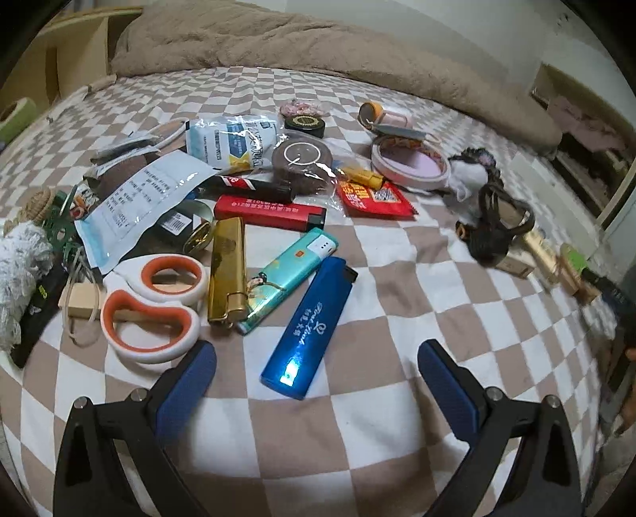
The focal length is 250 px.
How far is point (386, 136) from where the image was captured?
0.243m

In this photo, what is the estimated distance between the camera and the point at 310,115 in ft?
0.862

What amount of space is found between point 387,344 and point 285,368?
0.185 ft

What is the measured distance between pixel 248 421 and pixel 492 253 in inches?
8.37

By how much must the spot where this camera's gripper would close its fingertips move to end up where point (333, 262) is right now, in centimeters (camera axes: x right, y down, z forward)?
(1.0, -4.1, 1.1)

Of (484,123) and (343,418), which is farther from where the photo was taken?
(484,123)

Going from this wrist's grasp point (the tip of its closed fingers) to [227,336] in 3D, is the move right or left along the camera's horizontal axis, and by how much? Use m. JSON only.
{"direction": "left", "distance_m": 0.044}

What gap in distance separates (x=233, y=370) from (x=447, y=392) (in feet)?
0.309

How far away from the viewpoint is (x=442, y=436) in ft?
0.307

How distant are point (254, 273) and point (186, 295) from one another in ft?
0.149

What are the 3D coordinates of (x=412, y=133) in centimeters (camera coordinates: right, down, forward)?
(10.4, -14.9, 21.5)

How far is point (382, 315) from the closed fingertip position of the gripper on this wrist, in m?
0.040

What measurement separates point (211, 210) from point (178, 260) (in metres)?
0.060

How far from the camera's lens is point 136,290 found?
0.098 m

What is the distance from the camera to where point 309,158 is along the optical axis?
180 mm

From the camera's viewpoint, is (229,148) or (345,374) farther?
(229,148)

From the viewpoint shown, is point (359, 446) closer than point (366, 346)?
Yes

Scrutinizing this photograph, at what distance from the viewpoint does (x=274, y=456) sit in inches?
3.24

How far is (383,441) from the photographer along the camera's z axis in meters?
0.092

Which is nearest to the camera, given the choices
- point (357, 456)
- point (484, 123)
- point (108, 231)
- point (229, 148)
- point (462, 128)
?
point (357, 456)

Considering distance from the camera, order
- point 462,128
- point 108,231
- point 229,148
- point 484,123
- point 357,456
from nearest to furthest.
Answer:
point 357,456
point 108,231
point 229,148
point 462,128
point 484,123

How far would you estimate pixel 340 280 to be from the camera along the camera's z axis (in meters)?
0.135

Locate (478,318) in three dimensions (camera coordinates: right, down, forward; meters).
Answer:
(0.115, 0.032, 0.144)

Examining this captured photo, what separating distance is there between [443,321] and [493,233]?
0.328 feet

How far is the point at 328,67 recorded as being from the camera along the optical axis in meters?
0.533

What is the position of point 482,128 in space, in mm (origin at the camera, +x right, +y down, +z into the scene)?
(599, -518, 608)

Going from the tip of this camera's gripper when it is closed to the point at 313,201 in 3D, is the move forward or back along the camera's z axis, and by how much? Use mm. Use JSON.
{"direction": "forward", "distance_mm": 51}
